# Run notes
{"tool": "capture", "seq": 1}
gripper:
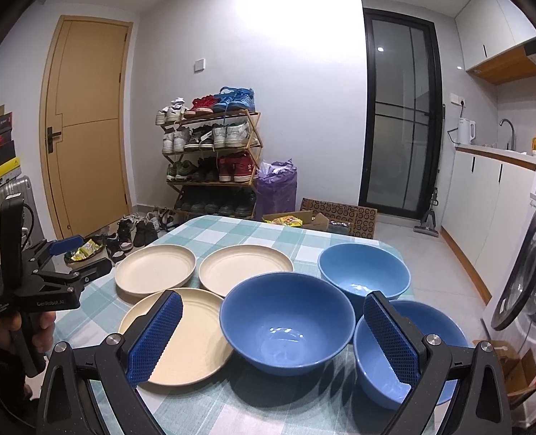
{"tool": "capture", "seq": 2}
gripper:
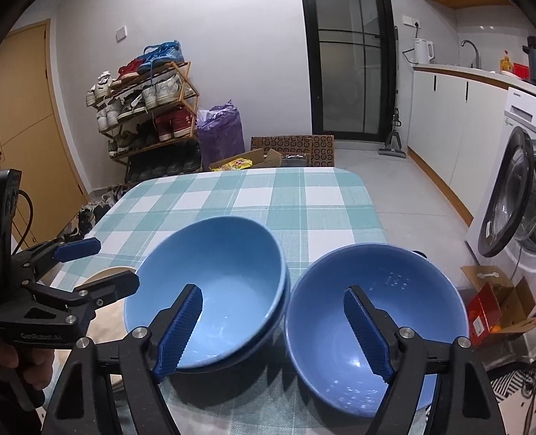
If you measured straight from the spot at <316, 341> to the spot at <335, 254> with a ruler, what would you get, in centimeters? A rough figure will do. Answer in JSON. {"estimate_cm": 9}
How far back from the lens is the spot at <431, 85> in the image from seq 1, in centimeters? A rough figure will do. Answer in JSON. {"estimate_cm": 130}
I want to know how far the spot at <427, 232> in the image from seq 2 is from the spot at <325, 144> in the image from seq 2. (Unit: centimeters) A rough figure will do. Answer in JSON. {"estimate_cm": 76}
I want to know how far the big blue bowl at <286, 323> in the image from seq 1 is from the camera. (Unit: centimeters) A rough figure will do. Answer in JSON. {"estimate_cm": 31}
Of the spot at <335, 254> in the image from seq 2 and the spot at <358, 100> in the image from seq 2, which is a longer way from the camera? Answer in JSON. {"estimate": "spot at <358, 100> in the image from seq 2"}
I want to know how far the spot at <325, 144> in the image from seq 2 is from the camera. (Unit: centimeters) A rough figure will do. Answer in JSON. {"estimate_cm": 121}
